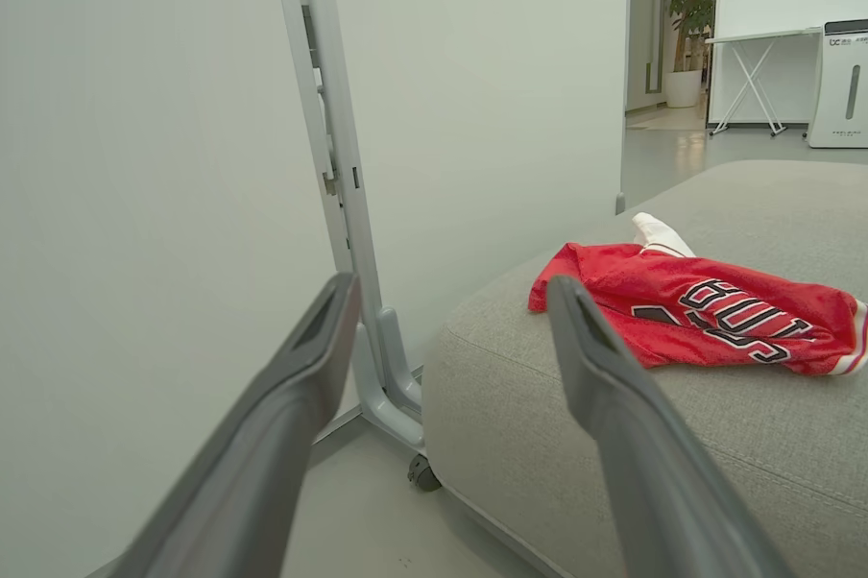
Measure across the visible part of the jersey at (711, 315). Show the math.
Actual size ≈ 29.0 cm
Opposite edges: (556, 253), (853, 372)
Size in pixels = √((853 − 556)² + (372 − 253)²) = 320 px
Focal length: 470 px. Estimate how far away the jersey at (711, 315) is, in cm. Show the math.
Depth = focal length × actual size ÷ size in pixels = 470 × 29.0 ÷ 320 = 42.6 cm
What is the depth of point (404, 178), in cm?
80.8
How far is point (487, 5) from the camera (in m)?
0.859
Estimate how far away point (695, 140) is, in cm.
314.2
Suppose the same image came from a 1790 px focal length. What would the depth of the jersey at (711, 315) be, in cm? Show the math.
Depth = focal length × actual size ÷ size in pixels = 1790 × 29.0 ÷ 320 = 162.2 cm
